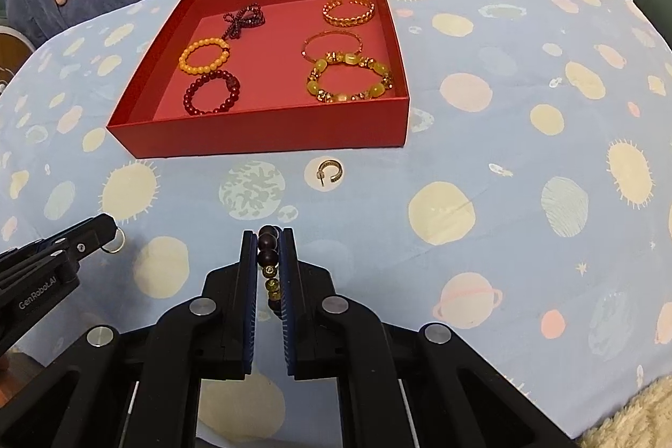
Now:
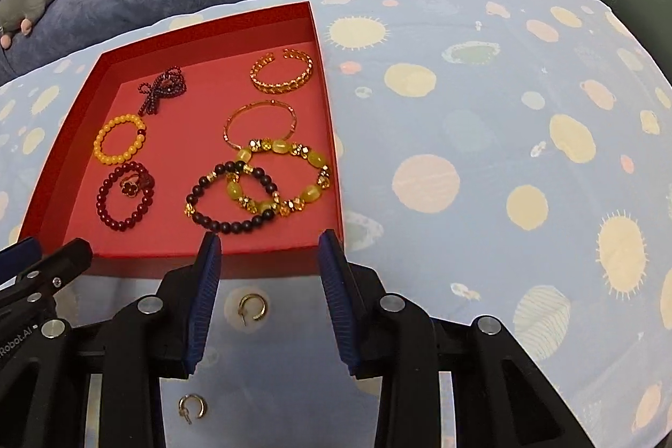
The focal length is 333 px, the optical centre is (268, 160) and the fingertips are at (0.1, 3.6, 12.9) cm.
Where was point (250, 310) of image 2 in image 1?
[327, 173]
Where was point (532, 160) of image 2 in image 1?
[551, 89]
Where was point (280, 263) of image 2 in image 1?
[353, 136]
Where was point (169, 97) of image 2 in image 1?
[249, 27]
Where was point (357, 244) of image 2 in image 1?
[415, 128]
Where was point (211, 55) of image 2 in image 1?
out of view
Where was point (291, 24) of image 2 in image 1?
out of view
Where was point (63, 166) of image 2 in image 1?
[150, 76]
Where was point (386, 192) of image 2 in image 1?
[435, 95]
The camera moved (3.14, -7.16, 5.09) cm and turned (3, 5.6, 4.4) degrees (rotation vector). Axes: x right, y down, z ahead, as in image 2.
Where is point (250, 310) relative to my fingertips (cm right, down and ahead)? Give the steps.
Match in image 1: (327, 173)
Lens distortion: too large to triangulate
Depth by eye ≈ 18.7 cm
Right of the camera ≈ -1.1 cm
Down from the camera ≈ 9.1 cm
Offset = (right, down, depth) - fingertips = (-1.1, 9.1, 18.7) - (0.1, 3.6, 12.9) = (-1.2, 5.5, 5.8) cm
Between the fingers? no
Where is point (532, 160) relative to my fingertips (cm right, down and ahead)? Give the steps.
Match in image 1: (551, 89)
Lens distortion: too large to triangulate
Depth by eye ≈ 19.1 cm
Right of the camera ≈ 19.8 cm
Down from the camera ≈ 0.0 cm
Offset = (right, down, depth) - fingertips = (19.8, 0.0, 19.1) - (0.1, 3.6, 12.9) = (19.7, -3.6, 6.2) cm
Between the fingers? no
